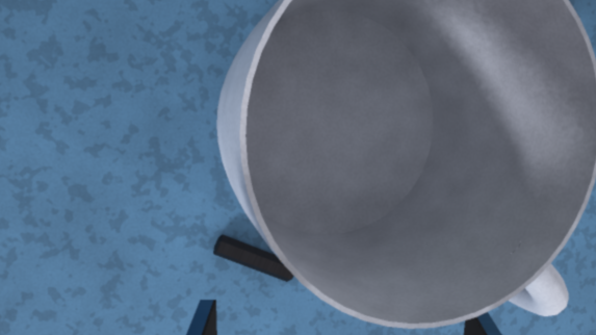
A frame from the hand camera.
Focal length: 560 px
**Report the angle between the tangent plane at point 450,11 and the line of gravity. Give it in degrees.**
3°

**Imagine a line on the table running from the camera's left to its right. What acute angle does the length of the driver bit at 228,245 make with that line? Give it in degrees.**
25°

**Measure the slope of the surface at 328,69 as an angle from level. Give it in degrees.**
0°

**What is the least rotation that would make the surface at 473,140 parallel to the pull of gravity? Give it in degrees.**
4°

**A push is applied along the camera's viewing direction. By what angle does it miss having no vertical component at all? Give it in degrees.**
74°

